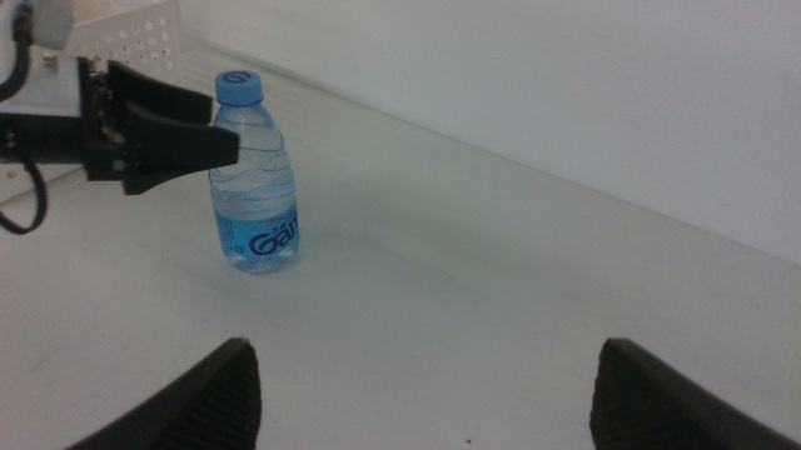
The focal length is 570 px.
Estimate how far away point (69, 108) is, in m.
0.333
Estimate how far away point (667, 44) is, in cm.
51.4
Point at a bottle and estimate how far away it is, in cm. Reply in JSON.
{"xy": [252, 183], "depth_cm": 42.4}
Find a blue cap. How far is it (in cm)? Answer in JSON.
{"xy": [238, 83], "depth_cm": 39.6}
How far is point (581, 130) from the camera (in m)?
0.601
